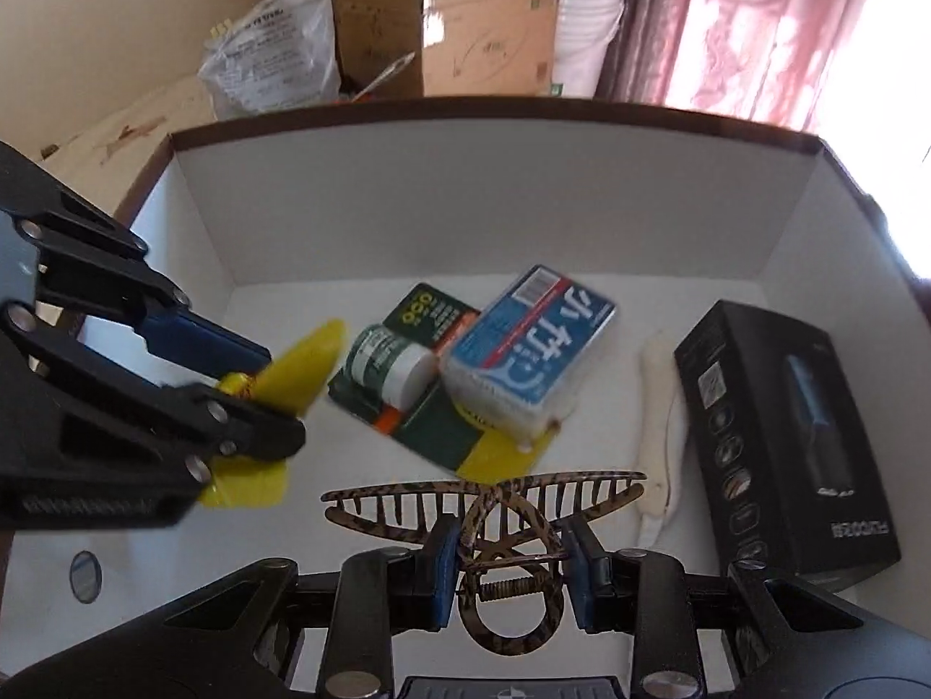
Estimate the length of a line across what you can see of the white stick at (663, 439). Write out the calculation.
Actual size: about 2.2 cm
Opposite edges: (639, 438), (686, 440)
Apparent size = sqrt((686 - 639)^2 + (440 - 438)^2) = 47 px
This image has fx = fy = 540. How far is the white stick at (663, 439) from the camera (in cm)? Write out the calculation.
Distance from the camera = focal length * actual size / apparent size = 540 * 2.2 / 47 = 25.3 cm
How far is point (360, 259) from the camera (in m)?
0.287
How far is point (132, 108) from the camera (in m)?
0.982
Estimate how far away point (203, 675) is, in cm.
5.3
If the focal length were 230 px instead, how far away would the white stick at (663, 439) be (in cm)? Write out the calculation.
Distance from the camera = focal length * actual size / apparent size = 230 * 2.2 / 47 = 10.8 cm
